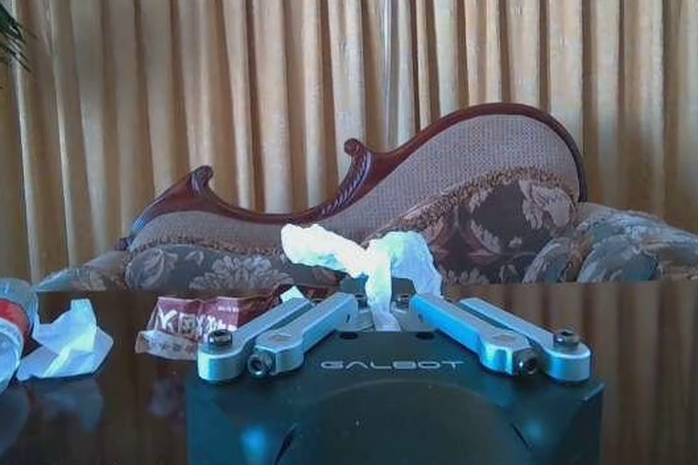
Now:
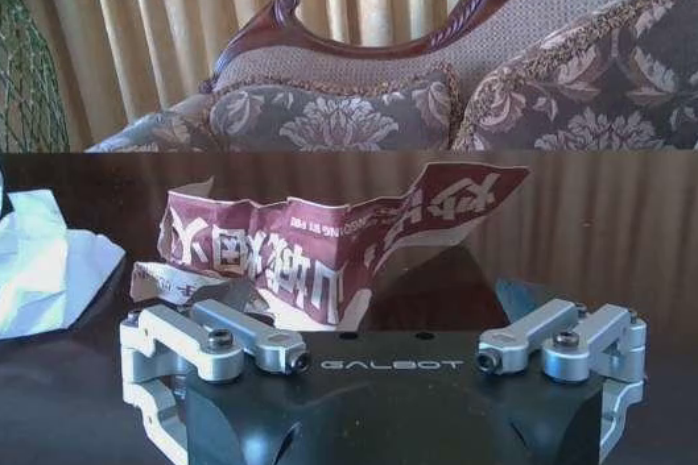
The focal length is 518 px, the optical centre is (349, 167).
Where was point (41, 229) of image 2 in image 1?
[83, 321]
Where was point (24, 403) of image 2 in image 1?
[84, 396]
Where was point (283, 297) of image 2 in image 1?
hidden
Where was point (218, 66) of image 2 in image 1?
[135, 226]
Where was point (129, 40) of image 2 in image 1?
[46, 199]
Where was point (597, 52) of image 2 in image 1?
[444, 222]
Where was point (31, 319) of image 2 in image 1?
[77, 365]
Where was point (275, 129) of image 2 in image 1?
[185, 283]
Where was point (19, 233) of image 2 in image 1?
[70, 322]
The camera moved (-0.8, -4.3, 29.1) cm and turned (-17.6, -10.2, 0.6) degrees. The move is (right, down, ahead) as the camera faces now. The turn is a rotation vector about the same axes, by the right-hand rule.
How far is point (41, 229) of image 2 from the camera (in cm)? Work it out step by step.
Same point in image 1: (83, 321)
Lens distortion: small
Without the rotation = (83, 321) rotated by (17.6, 10.2, -0.6) degrees = (200, 155)
Shift in x = 200 - 41 = 159 px
Pixels from centre = 200 - 349 = -149 px
Depth = (focal length * move right - pixels from centre * move ahead) / shift = (518 * (-0.8) - (-149) * 29.1) / 159 = (-414.4 - (-4335.9)) / 159 = 3921.5 / 159 = 24.7 cm
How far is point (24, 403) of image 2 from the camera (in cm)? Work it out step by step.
Same point in image 1: (84, 396)
Lens distortion: small
Without the rotation = (84, 396) rotated by (17.6, 10.2, -0.6) degrees = (209, 217)
Shift in y = 217 - 403 = -186 px
Pixels from centre = 217 - 167 = 50 px
Depth = (focal length * move down - pixels from centre * move ahead) / shift = (518 * (-4.3) - 50 * 29.1) / (-186) = (-2227.4 - 1455) / (-186) = -3682.4 / (-186) = 19.8 cm
